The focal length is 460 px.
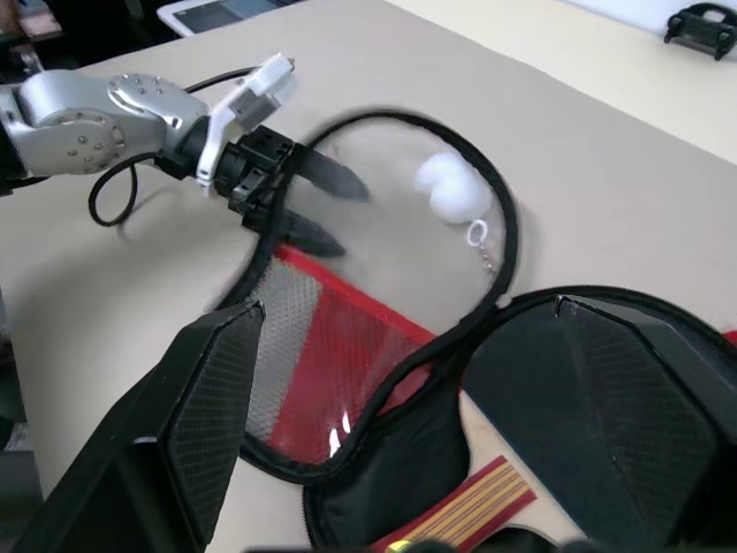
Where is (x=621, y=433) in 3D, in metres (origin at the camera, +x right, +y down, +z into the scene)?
(0.045, 0.028, 0.079)

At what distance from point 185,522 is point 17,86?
1.089 ft

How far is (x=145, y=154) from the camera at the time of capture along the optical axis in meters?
0.33

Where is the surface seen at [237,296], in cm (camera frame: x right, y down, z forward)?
(-7.8, 1.2, 28.2)

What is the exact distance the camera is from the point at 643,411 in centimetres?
7.4

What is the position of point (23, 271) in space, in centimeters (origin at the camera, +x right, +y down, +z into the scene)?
(-27.9, -0.5, 36.9)

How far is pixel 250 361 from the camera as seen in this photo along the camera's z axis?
0.10m

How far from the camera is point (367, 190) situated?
385 millimetres

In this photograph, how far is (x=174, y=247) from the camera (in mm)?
384

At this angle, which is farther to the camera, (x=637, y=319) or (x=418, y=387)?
(x=418, y=387)

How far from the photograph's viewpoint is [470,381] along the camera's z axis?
274 mm

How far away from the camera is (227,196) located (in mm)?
339

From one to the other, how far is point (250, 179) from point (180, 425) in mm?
281

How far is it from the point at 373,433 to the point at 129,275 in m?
0.24

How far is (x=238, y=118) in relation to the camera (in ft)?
1.06

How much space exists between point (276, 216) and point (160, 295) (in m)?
0.12

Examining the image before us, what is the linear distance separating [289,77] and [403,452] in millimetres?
261

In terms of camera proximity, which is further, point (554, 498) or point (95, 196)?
point (95, 196)

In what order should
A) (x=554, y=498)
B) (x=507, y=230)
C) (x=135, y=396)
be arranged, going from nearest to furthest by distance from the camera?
(x=135, y=396) → (x=554, y=498) → (x=507, y=230)

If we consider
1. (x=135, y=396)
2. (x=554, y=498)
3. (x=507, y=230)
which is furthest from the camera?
(x=507, y=230)

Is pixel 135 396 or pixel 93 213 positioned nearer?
pixel 135 396

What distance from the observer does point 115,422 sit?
0.204 ft
